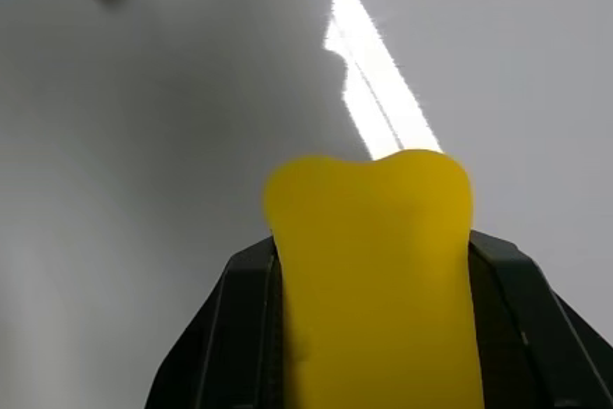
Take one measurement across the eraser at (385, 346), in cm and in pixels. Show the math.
Actual size ≈ 2.8 cm
Edge pixels: (289, 355), (476, 339)
Size in pixels = sqrt((476 - 289)^2 + (355 - 339)^2) = 188 px
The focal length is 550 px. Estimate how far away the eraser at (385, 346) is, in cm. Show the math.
Distance from the camera = focal length * actual size / size in pixels = 550 * 2.8 / 188 = 8.2 cm
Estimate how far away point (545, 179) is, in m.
0.12
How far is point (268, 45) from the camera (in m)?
0.13
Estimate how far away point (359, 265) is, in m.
0.09
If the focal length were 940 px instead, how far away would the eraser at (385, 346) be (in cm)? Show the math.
Distance from the camera = focal length * actual size / size in pixels = 940 * 2.8 / 188 = 14.0 cm
